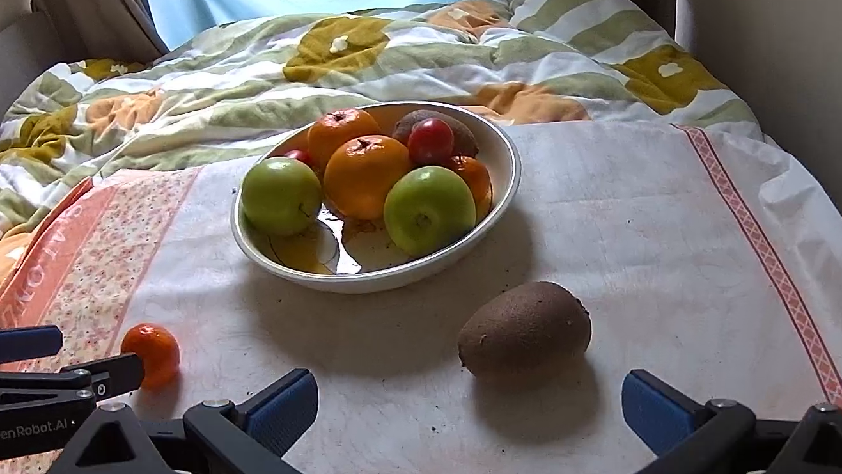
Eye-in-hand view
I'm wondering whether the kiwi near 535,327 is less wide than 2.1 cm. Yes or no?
No

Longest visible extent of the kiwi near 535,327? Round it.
6 cm

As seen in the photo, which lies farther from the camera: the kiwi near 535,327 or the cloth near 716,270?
The cloth

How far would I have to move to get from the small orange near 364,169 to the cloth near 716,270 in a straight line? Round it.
23 cm

